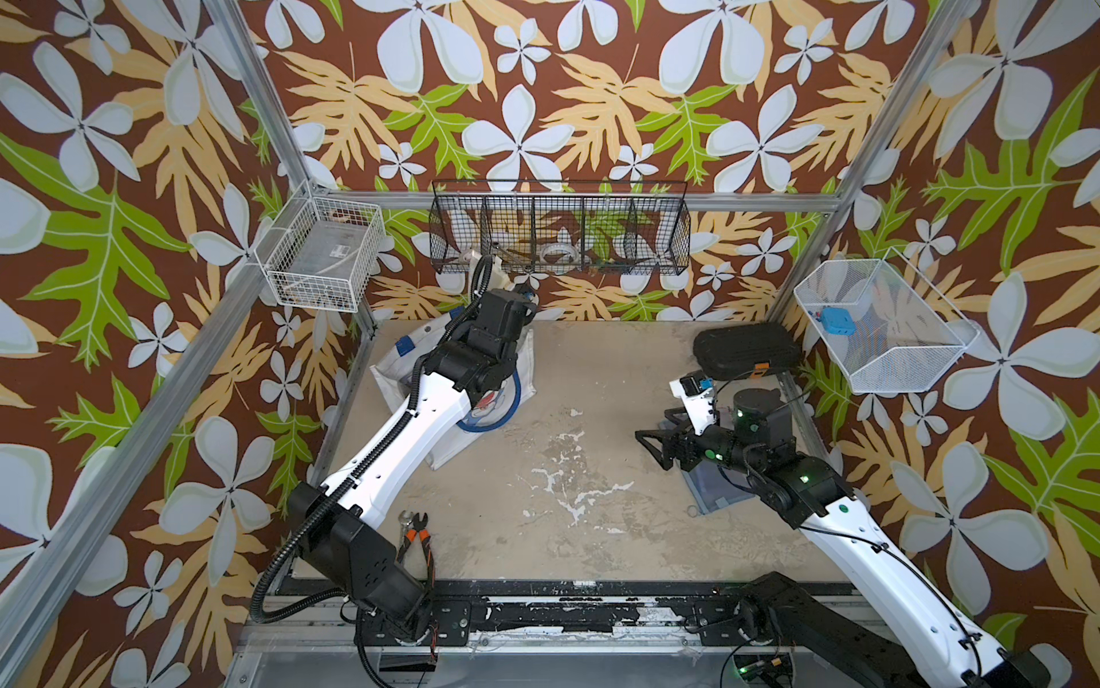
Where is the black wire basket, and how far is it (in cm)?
(486, 226), 98.6 cm
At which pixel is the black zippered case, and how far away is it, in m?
(751, 359), 1.076 m
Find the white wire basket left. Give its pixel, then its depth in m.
(325, 248), 0.881 m
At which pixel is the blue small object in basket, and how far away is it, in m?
(835, 320), 0.873 m
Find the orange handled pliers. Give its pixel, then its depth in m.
(419, 522), 0.872 m
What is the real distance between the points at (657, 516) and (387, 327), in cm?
90.6
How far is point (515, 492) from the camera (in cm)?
91.9
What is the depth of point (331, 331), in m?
1.078
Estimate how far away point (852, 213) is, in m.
0.946
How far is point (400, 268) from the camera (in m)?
1.125
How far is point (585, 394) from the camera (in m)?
1.078
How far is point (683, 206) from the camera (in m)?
0.925
